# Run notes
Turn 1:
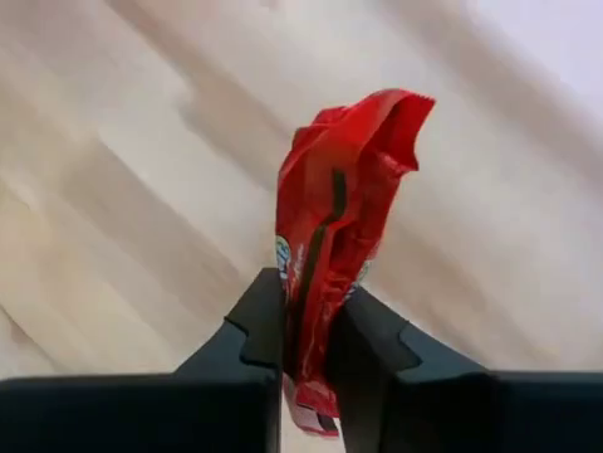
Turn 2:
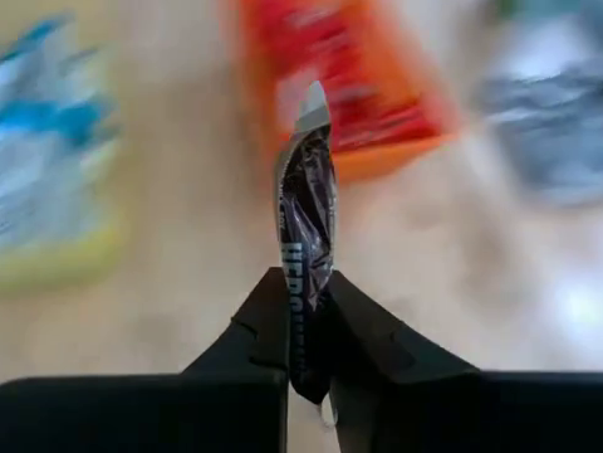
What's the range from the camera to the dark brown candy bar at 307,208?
The dark brown candy bar at 307,208 sits about 3.2 in away.
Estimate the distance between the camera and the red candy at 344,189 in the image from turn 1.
Maybe 3.0 in.
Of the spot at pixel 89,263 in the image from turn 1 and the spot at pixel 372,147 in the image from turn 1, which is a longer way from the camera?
The spot at pixel 89,263 in the image from turn 1, by depth.
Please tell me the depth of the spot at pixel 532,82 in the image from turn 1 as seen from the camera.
It's 6.1 in away.
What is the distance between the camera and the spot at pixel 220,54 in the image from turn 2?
12.5 in or so.
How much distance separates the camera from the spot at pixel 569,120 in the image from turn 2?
It's 13.9 in away.
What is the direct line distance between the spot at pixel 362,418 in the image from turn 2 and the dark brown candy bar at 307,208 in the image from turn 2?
That's roughly 1.5 in.
